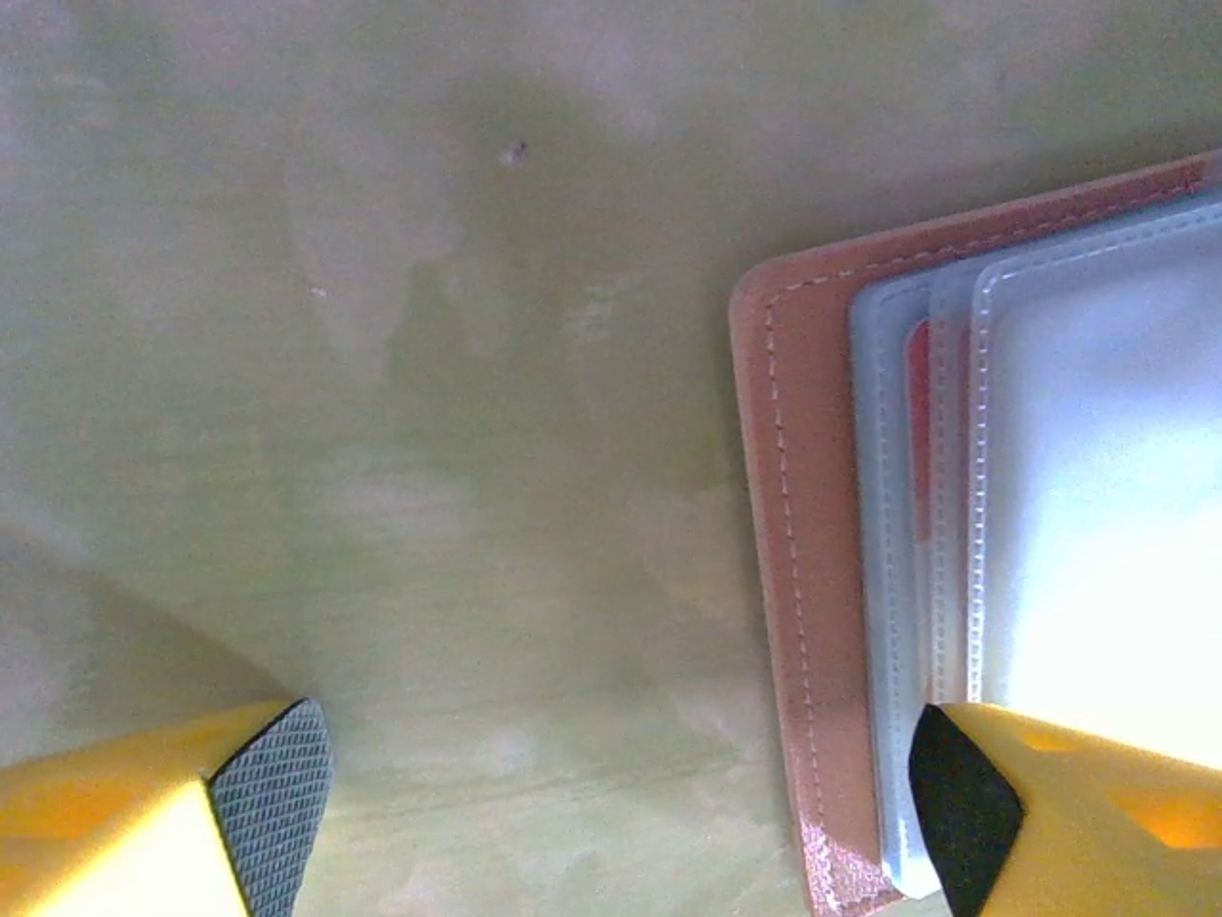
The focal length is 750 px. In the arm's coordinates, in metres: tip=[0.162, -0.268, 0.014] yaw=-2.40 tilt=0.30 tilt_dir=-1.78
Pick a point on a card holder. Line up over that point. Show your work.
Card holder: pixel (812, 575)
Spot straight below the gripper: (613, 676)
Error right in the image ~ 0.024 m
Error up in the image ~ 0.015 m
Image right, in the arm's axes = (cos(yaw), sin(yaw)) = (cos(-2.40), sin(-2.40)) = (-0.737, -0.675)
Image up, in the arm's axes = (-sin(yaw), cos(yaw)) = (0.675, -0.737)
Move = error right * image right + error up * image up = 0.024 * (-0.737, -0.675) + 0.015 * (0.675, -0.737) = (-0.008, -0.027) m
Goal = tip + move = (0.162, -0.268) + (-0.008, -0.027) = (0.154, -0.295) m
Length of the move = sqrt((-0.008)**2 + (-0.027)**2) = 0.028 m
Lined up already (within 0.02 m)? 0.028 >= 0.02, so no
